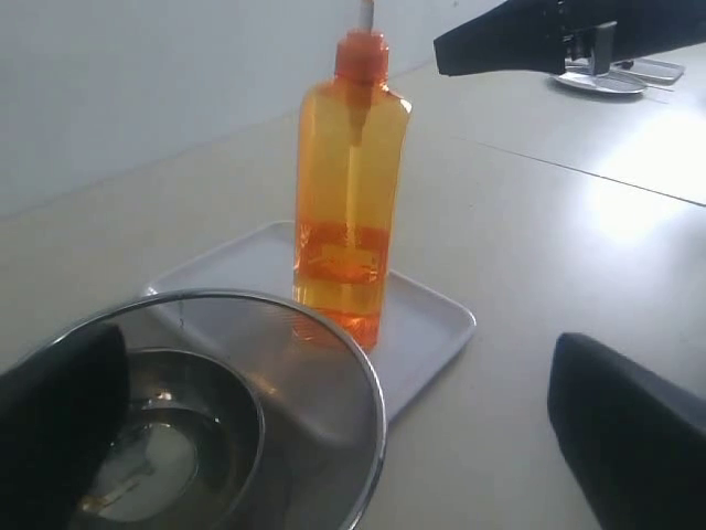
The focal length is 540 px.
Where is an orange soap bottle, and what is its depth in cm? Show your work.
Location: (354, 120)
Edges: (297, 164), (397, 178)
Apparent size = √((397 − 297)² + (178 − 164)²) = 101 px
Actual size ≈ 6.9 cm
Depth = focal length × actual size / apparent size = 540 × 6.9 / 101 = 36.9 cm
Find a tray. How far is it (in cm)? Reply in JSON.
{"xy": [425, 328], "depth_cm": 47.1}
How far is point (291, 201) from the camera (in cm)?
66.4
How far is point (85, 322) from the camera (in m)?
0.366
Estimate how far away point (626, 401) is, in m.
0.095
